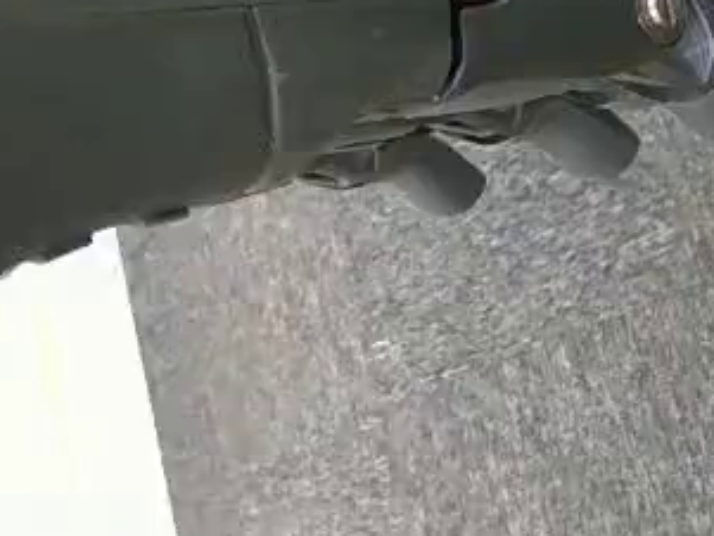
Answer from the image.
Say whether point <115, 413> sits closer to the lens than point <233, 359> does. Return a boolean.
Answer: false
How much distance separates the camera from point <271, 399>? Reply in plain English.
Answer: Point <271, 399> appears at a camera distance of 1.302 meters.
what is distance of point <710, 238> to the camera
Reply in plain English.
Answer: The distance from the camera to point <710, 238> comes out to 0.721 meters.
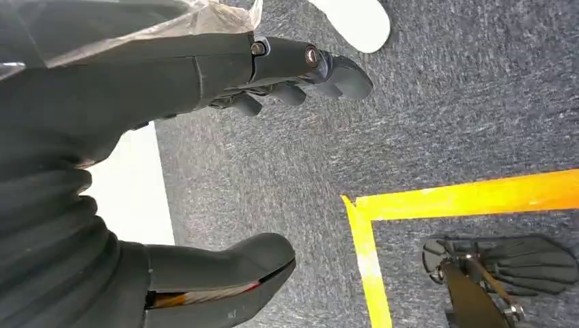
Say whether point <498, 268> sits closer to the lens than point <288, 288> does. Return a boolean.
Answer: true
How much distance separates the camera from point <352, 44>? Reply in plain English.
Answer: Point <352, 44> appears at a camera distance of 0.642 meters.
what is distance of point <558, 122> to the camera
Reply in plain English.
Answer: The distance from the camera to point <558, 122> comes out to 0.442 meters.
